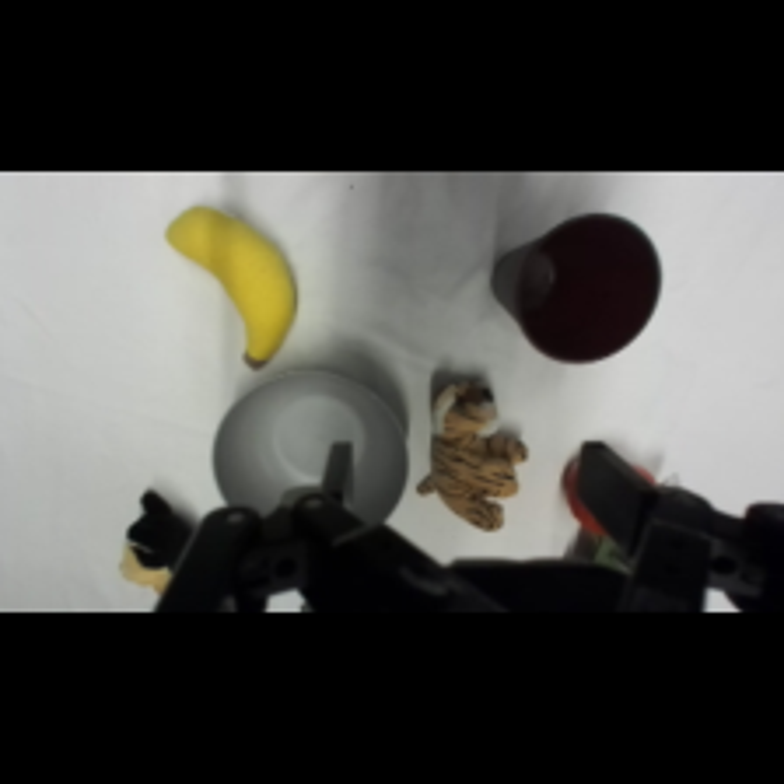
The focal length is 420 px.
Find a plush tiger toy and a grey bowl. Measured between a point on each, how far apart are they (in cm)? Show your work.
Plush tiger toy: at (470, 453), depth ≈ 39.0 cm
Grey bowl: at (306, 439), depth ≈ 43.2 cm
Gap in the image plane ≈ 16.0 cm
Depth gap = 43.2 - 39.0 = 4.2 cm
Straight-line distance = sqrt(gap in the image plane^2 + depth gap^2) = sqrt(16.0^2 + 4.2^2) = 16.5 cm
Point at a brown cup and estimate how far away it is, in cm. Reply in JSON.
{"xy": [586, 285], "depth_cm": 34.4}
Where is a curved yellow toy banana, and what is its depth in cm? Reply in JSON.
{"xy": [239, 281], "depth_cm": 35.3}
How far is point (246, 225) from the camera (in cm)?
35.7
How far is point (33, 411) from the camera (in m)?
0.422
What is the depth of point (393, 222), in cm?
37.8
